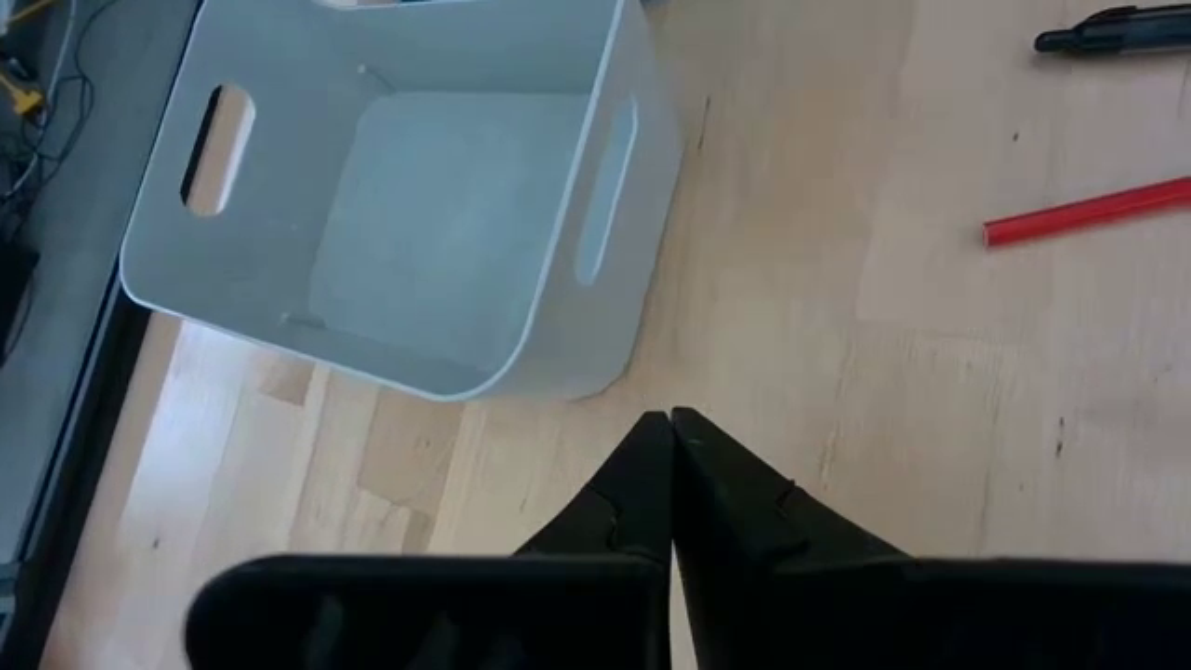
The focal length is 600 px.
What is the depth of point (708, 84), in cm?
23.5
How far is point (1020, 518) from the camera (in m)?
0.17
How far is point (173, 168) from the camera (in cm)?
24.4
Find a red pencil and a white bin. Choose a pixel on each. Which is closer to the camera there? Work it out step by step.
Red pencil: pixel (1089, 209), depth ~ 17.2 cm
White bin: pixel (412, 207), depth ~ 28.2 cm
Compare the depths: 17.2 < 28.2
Closer to the camera: red pencil
